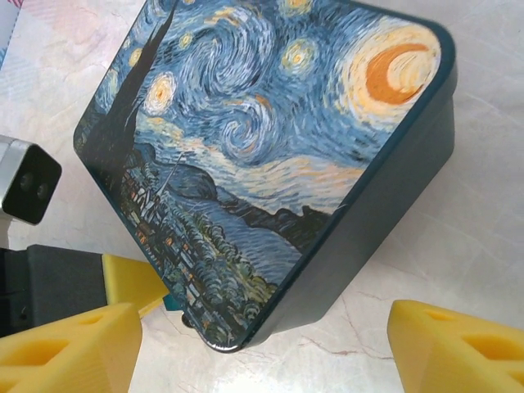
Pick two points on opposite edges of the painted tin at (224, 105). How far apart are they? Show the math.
True span ~ 18.2 cm
Opposite edges: (130, 30), (387, 235)
Span in the image = sqrt((387 - 130)**2 + (235 - 30)**2) = 329 px
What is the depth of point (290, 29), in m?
0.12
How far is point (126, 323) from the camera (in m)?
0.09
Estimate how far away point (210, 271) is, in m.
0.12
